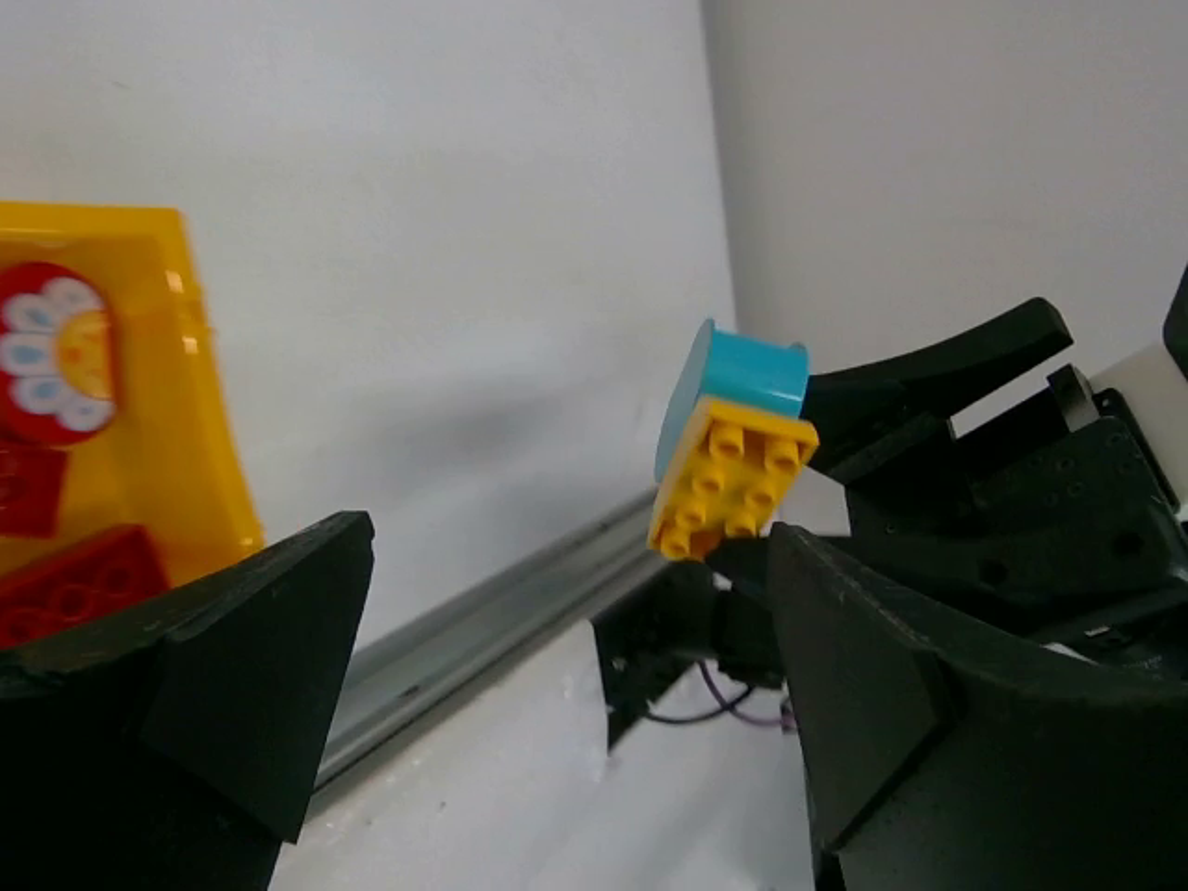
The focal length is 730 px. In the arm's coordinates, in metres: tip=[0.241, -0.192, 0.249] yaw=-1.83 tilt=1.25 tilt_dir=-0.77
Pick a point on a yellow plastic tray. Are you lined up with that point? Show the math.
Yellow plastic tray: at (162, 472)
Going straight down, the gripper lands at: (93, 523)
Error right in the picture: about 0.010 m
Error up in the picture: about 0.020 m
Picture right, in the arm's axes = (cos(yaw), sin(yaw)) = (cos(-1.83), sin(-1.83)) = (-0.256, -0.967)
Picture up, in the arm's axes = (-sin(yaw), cos(yaw)) = (0.967, -0.256)
Move = error right * picture right + error up * picture up = 0.010 * (-0.256, -0.967) + 0.020 * (0.967, -0.256) = (0.017, -0.015) m
Target = tip + move = (0.241, -0.192) + (0.017, -0.015) = (0.258, -0.207) m
Distance to move = sqrt(0.017^2 + (-0.015)^2) = 0.023 m
Lined up (within 0.02 m)? 0.023 >= 0.02, so no
